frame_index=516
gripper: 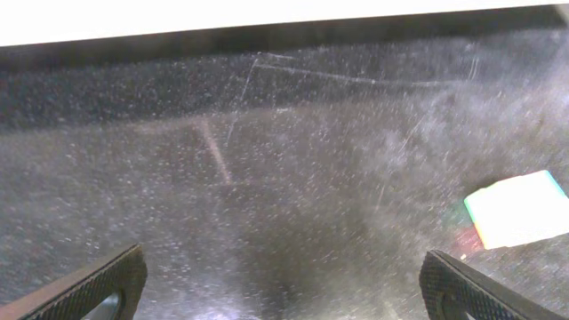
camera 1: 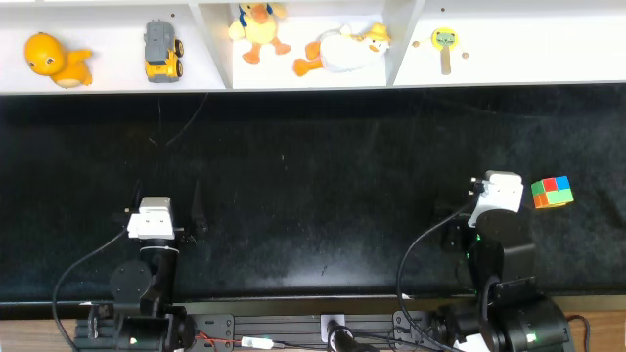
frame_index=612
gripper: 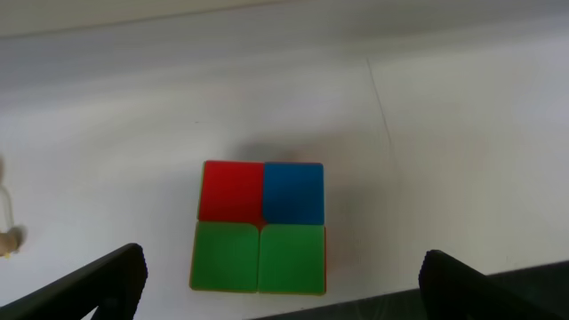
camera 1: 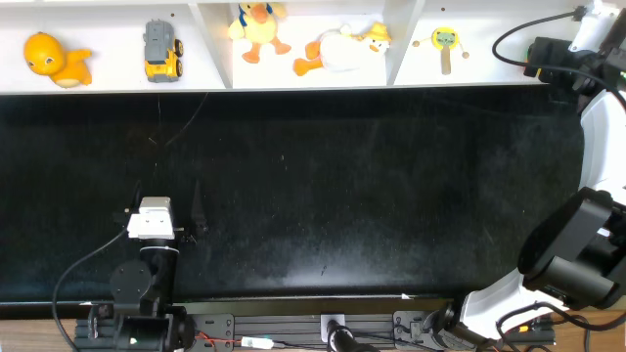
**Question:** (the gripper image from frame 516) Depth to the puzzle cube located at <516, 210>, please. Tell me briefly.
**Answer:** Depth: 254 millimeters.

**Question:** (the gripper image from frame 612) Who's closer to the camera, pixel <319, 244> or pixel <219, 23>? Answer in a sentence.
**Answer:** Pixel <319, 244> is nearer the lens.

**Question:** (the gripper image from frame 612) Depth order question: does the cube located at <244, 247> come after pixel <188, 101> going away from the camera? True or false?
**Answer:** false

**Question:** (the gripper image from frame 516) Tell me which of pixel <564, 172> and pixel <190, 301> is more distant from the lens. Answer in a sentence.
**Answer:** The more distant is pixel <564, 172>.

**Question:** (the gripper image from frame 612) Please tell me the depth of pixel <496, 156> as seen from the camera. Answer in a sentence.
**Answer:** It's roughly 184 millimeters from the lens.

